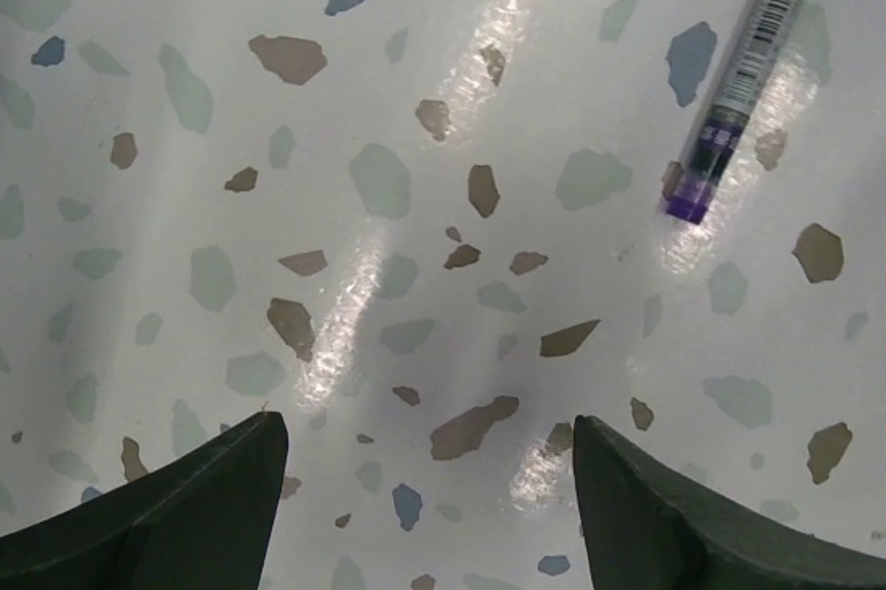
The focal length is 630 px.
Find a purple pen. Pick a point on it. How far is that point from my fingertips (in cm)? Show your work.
Where the fingertips would meet: at (427, 429), depth ≈ 14.8 cm
Purple pen: at (773, 15), depth ≈ 14.9 cm
Forward = object depth − fingertip depth = 14.9 − 14.8 = 0.1 cm
Right of the fingertips ≈ 8.2 cm
Down from the fingertips ≈ -9.8 cm
Total distance = √(forward² + right² + down²) = √(0.1² + 8.2² + (-9.8)²) = 12.8 cm
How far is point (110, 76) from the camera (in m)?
0.173
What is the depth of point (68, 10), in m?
0.170
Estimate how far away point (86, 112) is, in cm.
17.6
